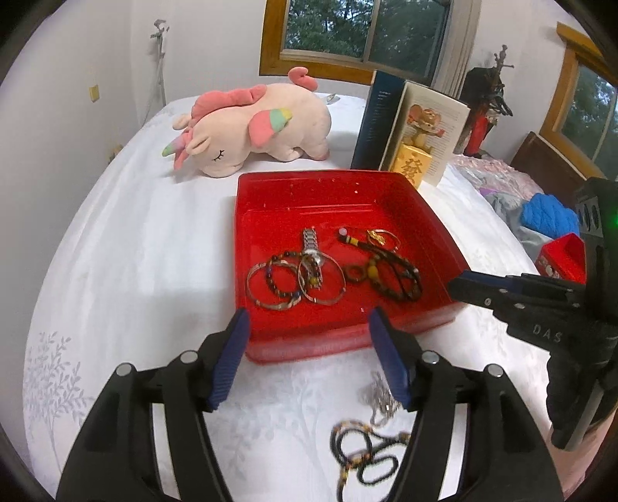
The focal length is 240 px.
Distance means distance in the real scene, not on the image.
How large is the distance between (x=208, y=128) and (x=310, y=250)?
247 millimetres

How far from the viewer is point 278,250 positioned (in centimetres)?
30.4

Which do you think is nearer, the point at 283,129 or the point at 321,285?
the point at 321,285

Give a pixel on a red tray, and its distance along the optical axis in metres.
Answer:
(432, 216), 0.285 metres

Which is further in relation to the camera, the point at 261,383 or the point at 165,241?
the point at 165,241

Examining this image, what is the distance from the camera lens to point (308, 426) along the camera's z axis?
17.4 centimetres

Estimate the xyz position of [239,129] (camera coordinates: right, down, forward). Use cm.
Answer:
(-11.1, -19.6, 32.7)

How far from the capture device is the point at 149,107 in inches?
45.16

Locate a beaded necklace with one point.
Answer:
(363, 452)

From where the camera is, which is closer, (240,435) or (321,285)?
(240,435)

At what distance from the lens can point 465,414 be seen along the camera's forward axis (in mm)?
177

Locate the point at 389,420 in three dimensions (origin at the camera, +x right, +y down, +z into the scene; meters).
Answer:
(0.078, 0.162, 0.180)

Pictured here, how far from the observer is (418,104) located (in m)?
0.35

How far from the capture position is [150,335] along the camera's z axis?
208mm

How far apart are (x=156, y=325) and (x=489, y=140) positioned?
314.3 cm

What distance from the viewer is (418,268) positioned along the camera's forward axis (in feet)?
0.99

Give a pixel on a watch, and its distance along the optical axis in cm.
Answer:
(312, 247), 30.1 cm

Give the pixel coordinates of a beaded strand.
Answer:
[401, 276]

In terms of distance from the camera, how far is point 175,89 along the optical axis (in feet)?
3.86

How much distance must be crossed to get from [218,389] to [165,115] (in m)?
0.97

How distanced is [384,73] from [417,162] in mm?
185

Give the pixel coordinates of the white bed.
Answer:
[135,239]
